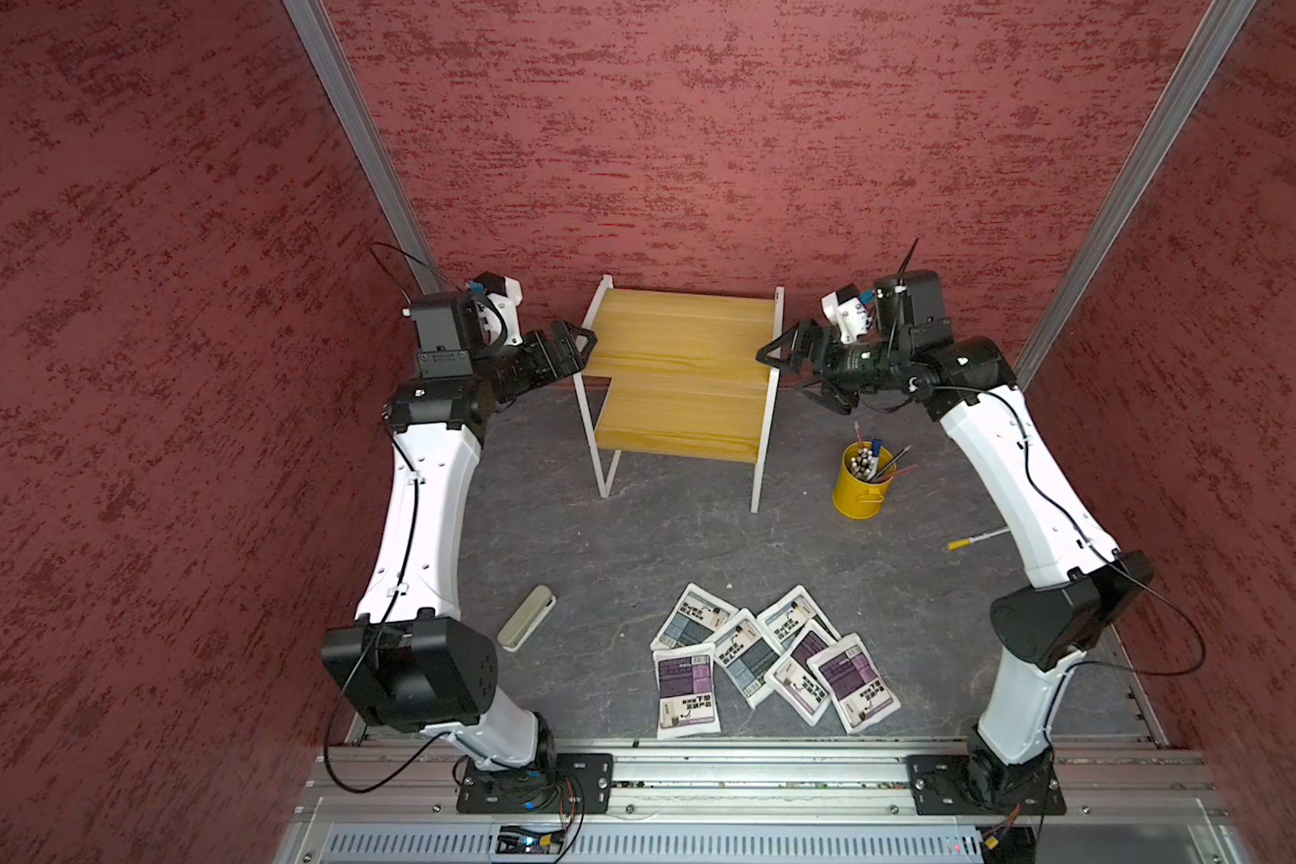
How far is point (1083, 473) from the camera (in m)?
1.035
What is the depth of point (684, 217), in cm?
95.3
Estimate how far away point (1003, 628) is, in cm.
54.1
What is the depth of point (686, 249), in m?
1.002
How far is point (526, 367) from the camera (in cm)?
66.3
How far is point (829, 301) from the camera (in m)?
0.713
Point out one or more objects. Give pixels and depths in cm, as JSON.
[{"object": "beige eraser block", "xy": [531, 615], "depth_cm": 87.2}, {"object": "aluminium base rail", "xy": [823, 783], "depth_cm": 76.6}]
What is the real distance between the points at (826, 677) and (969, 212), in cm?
79.8
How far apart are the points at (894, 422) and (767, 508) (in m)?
0.361
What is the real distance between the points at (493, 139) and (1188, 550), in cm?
120.4
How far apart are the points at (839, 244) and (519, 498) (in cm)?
75.6
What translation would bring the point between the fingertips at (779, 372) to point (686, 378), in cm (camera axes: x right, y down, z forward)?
-12.8, 0.1, 5.5
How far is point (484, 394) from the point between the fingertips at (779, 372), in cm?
36.8
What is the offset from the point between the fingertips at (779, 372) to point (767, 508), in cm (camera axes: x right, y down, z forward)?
0.9, 21.8, 29.8
